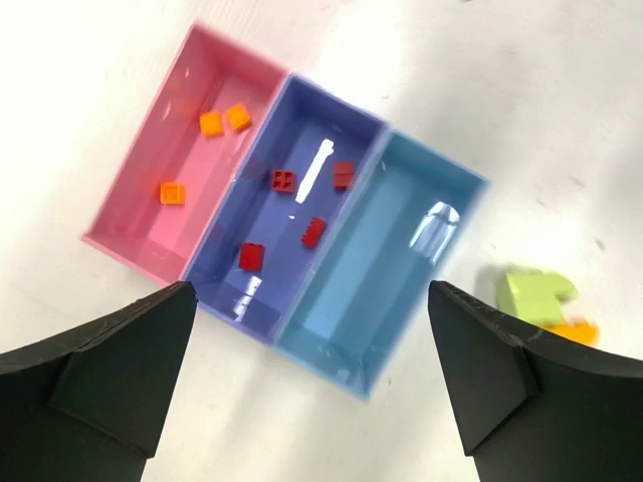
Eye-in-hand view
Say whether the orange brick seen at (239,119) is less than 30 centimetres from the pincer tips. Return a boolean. true
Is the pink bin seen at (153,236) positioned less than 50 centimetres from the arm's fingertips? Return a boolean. true
